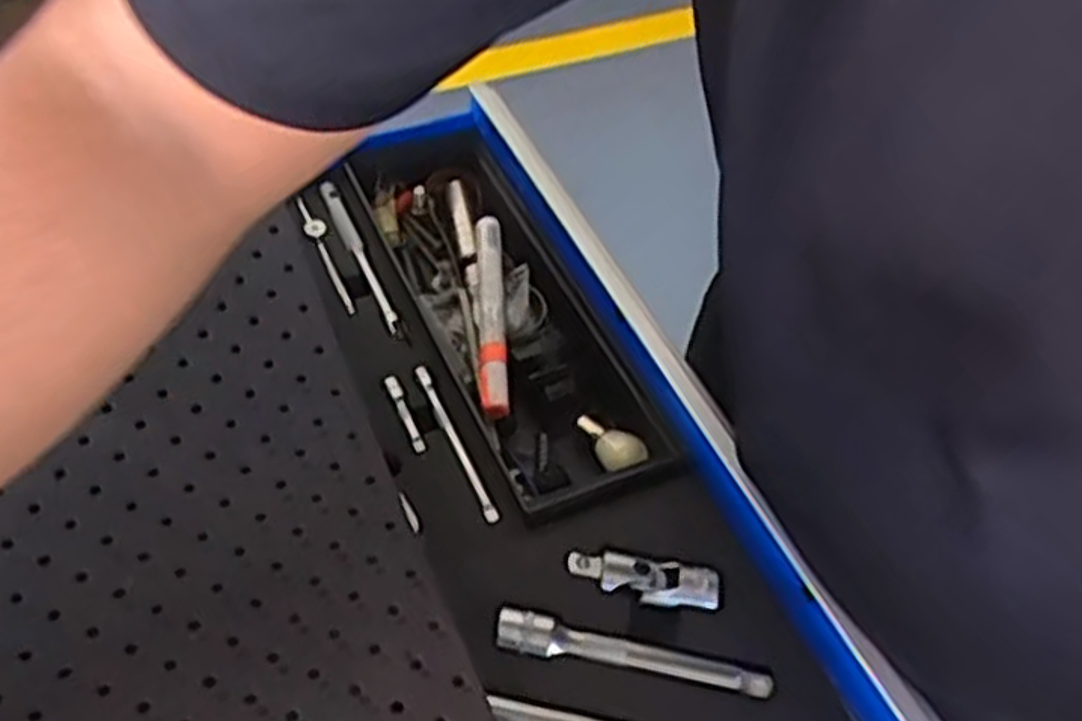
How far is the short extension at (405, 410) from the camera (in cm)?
53.6
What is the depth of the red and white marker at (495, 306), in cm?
59.0
